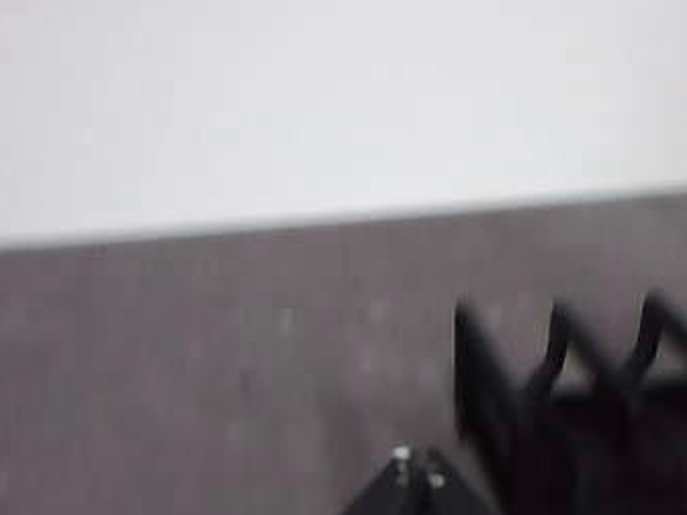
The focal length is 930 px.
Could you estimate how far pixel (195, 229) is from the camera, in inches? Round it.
32 inches
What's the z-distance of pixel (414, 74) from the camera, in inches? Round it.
31 inches
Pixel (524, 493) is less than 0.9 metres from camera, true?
yes
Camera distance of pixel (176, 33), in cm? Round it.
76 centimetres
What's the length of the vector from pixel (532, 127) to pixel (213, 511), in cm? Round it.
50 centimetres
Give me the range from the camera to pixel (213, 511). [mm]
453 millimetres
